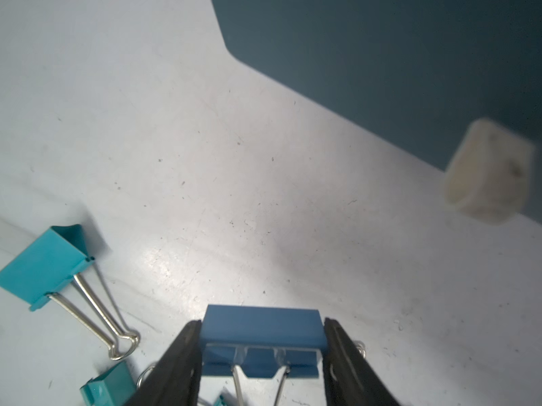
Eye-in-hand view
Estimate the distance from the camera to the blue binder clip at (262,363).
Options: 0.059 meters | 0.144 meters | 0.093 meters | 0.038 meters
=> 0.093 meters
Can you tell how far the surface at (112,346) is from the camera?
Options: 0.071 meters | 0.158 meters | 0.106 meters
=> 0.158 meters
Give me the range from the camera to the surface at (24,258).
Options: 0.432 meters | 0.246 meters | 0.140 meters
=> 0.140 meters
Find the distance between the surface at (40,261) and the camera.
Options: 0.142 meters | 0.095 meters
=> 0.142 meters
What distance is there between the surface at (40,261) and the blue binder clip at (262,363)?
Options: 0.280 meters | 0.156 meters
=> 0.156 meters
